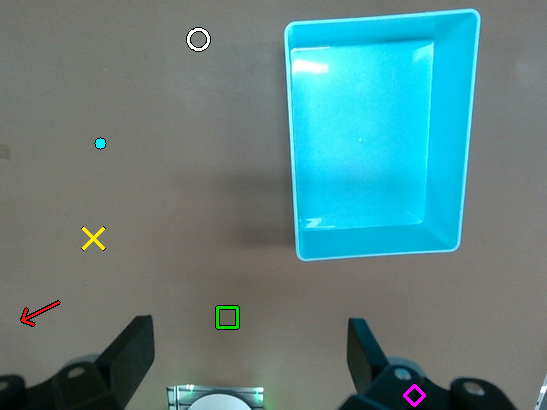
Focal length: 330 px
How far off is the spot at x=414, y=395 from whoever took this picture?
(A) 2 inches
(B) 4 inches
(B) 4 inches
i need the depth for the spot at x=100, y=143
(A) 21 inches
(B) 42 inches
(A) 21 inches
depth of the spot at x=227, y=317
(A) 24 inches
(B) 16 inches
(A) 24 inches
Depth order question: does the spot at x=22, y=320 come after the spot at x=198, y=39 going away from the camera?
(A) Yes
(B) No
(A) Yes
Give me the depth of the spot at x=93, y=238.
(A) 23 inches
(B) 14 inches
(A) 23 inches
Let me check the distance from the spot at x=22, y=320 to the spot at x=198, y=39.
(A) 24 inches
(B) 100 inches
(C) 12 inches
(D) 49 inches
(A) 24 inches
